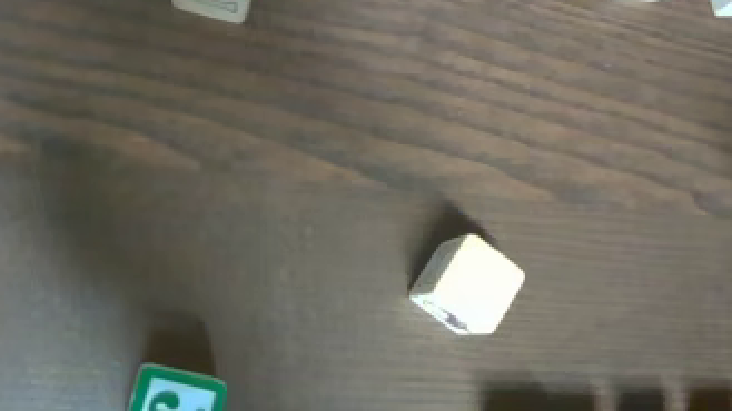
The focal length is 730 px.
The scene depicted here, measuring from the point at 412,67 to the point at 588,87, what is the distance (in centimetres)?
9.1

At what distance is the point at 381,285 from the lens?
0.306 meters

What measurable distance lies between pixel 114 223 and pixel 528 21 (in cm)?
21.0

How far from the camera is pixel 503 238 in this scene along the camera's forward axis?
32.6 centimetres

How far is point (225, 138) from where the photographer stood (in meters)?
0.299

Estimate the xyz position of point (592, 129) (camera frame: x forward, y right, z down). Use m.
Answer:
(0.349, 0.110, -0.036)

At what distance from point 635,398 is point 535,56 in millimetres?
169

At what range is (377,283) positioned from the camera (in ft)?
1.003

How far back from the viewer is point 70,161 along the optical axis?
11.05 inches

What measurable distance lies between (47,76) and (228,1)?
7.5 cm

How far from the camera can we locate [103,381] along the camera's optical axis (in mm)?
269

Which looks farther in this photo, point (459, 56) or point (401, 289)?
point (459, 56)

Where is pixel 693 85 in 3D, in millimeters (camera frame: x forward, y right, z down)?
(372, 169, -62)

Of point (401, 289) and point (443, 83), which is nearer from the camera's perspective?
point (401, 289)

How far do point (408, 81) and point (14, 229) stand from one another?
171mm

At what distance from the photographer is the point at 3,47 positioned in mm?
282

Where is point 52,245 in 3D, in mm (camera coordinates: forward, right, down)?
(273, -117, 15)

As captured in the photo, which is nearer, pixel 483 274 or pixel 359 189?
pixel 483 274

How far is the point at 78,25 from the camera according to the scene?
0.956 feet

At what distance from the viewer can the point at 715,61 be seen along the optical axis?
0.379 meters

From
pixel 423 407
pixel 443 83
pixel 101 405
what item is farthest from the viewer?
pixel 443 83

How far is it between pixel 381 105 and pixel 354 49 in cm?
2.7

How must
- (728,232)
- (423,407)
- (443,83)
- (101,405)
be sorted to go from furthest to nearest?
(728,232) → (443,83) → (423,407) → (101,405)
